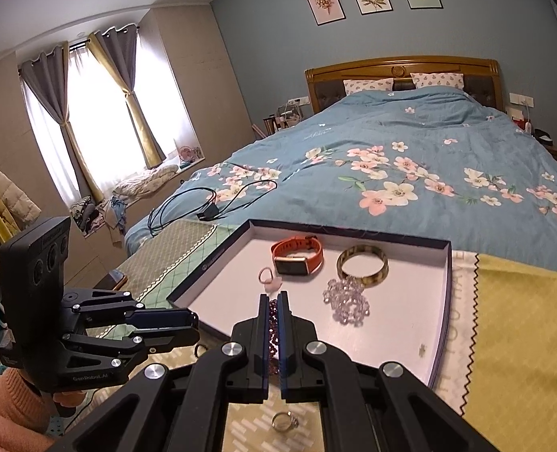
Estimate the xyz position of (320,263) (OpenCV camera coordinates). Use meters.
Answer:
(0.053, 0.048, 0.307)

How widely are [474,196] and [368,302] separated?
0.489 m

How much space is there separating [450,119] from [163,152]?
2.596 metres

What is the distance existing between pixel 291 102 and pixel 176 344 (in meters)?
2.678

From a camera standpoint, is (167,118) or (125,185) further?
(167,118)

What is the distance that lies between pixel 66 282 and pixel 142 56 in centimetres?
241.5

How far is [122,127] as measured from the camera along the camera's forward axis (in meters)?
2.032

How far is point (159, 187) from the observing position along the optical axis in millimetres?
2103

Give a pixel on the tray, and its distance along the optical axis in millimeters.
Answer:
(445, 284), 207 millimeters

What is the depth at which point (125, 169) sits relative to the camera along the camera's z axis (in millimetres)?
2173

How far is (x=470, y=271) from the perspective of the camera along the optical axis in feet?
0.710

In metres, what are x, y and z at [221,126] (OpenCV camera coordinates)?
(-0.634, -1.127, 2.574)

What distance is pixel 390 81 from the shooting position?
162.1 cm

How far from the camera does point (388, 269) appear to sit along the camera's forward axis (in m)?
0.265

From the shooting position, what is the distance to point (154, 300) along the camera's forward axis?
1.082 ft

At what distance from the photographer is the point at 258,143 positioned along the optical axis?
137.5 cm

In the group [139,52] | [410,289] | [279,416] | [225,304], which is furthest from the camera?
[139,52]

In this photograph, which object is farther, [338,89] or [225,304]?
[338,89]
